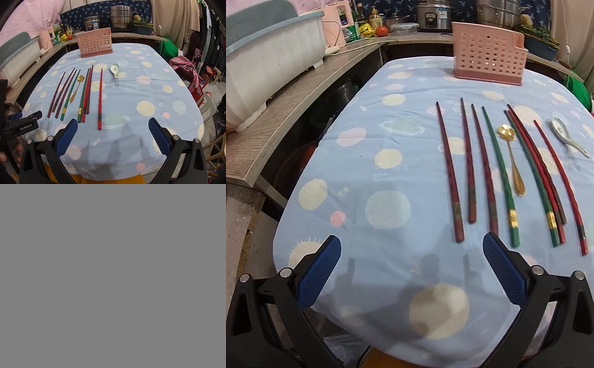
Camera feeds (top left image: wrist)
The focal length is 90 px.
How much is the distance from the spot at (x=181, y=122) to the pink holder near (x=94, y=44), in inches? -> Just about 19.3 in.
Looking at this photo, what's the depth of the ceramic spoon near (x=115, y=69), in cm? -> 32.0 cm from the camera.
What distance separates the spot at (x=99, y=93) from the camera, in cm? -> Depth: 24.8 cm.
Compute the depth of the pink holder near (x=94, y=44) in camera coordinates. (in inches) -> The pink holder near (x=94, y=44) sits about 15.6 in away.
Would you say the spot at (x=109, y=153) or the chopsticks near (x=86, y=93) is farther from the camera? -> Looks like the chopsticks near (x=86, y=93).
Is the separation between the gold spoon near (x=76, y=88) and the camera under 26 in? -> yes
